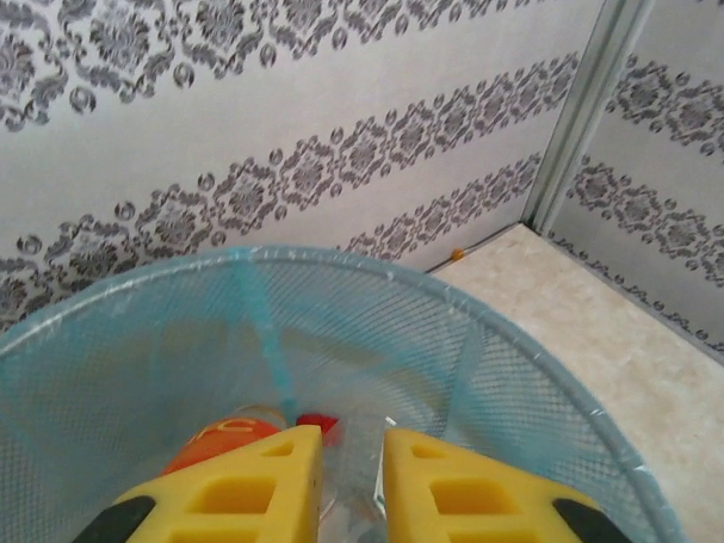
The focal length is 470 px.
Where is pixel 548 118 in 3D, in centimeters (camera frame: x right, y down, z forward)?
(23.5, -19.3, 60.0)

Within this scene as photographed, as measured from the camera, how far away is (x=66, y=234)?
0.296 metres

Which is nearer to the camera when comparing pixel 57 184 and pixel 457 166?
pixel 57 184

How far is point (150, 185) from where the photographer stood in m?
0.314

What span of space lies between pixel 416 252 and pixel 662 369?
30.8cm

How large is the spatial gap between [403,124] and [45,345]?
349 mm

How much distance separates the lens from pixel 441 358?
211 millimetres

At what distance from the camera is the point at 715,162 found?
526 mm

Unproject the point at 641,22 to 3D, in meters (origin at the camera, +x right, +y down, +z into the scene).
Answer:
(0.306, -0.273, 0.521)

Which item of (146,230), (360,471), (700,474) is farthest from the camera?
(700,474)

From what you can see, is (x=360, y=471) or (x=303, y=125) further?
(x=303, y=125)

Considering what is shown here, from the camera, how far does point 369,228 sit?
50.3 cm

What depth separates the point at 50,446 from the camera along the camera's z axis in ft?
0.632

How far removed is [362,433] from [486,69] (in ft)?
1.247

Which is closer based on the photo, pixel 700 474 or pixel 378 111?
pixel 378 111

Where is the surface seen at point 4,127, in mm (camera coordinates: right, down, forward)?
(-189, -76, 241)

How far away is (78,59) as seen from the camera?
9.64 inches

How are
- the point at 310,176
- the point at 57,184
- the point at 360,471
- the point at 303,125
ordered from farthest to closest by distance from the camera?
the point at 310,176, the point at 303,125, the point at 57,184, the point at 360,471

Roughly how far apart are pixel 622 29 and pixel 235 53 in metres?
0.454

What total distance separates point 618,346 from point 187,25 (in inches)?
21.26

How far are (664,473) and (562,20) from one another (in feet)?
1.515

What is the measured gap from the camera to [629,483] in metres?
0.154

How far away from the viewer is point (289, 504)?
0.062 meters
